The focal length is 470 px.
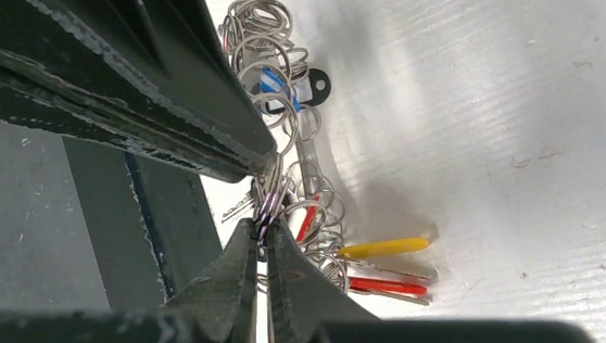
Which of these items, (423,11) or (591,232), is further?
(423,11)

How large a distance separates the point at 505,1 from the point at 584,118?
6.7cm

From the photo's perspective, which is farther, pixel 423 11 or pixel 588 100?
pixel 423 11

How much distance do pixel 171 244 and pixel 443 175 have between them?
20.0 centimetres

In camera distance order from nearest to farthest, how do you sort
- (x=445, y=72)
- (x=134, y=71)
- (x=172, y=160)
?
(x=134, y=71), (x=172, y=160), (x=445, y=72)

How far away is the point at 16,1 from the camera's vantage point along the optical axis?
2.97 inches

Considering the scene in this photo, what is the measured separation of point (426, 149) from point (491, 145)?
32 millimetres

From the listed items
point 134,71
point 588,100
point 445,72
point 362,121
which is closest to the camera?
point 134,71

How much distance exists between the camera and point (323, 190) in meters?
0.279

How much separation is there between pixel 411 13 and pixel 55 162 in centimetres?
31.1

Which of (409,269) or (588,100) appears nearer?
(588,100)

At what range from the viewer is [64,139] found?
38.1 centimetres

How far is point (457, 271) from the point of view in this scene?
0.830 feet

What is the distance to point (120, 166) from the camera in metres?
0.354

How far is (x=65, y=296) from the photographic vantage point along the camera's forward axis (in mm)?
397

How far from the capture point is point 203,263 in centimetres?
32.7

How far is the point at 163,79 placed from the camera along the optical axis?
4.09 inches

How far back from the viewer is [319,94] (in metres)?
0.277

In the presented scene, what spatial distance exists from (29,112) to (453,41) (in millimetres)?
208

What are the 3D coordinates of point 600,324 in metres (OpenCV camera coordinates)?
(0.138, 0.071, 0.227)

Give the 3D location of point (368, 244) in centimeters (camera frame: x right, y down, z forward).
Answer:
(3.7, 4.2, 26.9)

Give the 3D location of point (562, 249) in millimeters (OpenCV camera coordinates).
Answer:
(123, 37, 232)

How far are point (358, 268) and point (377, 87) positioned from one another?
103mm
